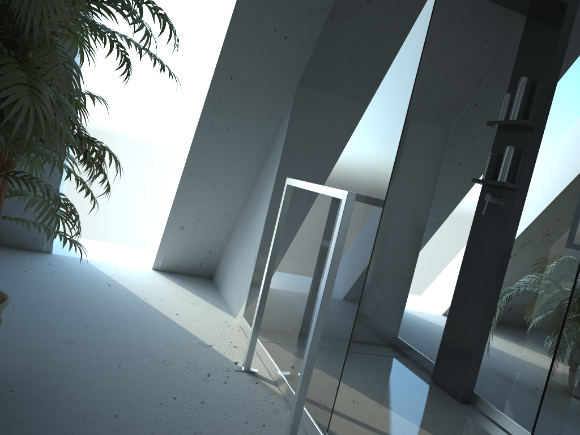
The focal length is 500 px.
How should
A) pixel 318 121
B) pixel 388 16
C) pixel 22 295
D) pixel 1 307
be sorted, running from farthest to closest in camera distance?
pixel 22 295
pixel 318 121
pixel 388 16
pixel 1 307

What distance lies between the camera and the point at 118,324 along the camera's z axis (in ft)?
7.81

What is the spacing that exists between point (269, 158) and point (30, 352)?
1583 millimetres

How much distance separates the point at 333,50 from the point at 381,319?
1637mm

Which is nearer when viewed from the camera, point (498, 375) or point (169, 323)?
point (498, 375)

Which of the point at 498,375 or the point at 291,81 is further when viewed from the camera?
the point at 291,81

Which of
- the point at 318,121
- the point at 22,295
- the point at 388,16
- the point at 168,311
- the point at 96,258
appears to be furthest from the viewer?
the point at 96,258

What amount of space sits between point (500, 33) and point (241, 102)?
142 cm

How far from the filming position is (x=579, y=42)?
7.40 ft

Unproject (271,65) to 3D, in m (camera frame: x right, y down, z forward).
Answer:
(-0.10, -0.79, 2.61)

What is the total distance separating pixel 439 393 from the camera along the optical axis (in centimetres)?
249

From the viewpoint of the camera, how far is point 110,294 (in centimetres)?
281

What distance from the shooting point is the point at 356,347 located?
294 centimetres

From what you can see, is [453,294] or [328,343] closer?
[328,343]

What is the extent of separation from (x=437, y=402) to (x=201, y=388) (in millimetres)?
1149

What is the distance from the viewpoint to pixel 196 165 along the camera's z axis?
9.86ft

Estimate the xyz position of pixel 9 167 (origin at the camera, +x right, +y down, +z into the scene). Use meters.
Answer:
(-0.89, -0.16, 1.60)

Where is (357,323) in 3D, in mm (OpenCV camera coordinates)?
(405, 640, 3028)

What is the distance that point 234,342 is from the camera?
251cm

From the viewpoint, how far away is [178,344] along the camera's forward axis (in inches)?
91.0

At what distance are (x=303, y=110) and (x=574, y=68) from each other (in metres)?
1.24

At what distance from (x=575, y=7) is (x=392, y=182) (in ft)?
4.02

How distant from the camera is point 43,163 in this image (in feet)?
4.38
